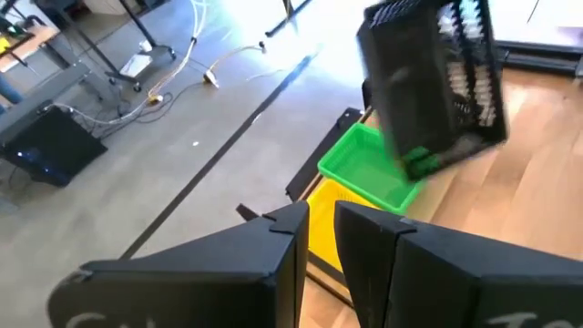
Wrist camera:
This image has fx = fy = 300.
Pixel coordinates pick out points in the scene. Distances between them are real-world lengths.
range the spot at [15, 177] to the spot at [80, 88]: 0.84 meters
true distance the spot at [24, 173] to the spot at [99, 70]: 1.09 meters
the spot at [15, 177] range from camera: 2.21 meters
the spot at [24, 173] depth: 2.27 meters
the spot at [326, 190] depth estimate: 0.49 meters
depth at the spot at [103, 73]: 2.72 meters
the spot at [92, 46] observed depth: 2.52 meters
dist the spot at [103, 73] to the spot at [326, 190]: 3.03 meters
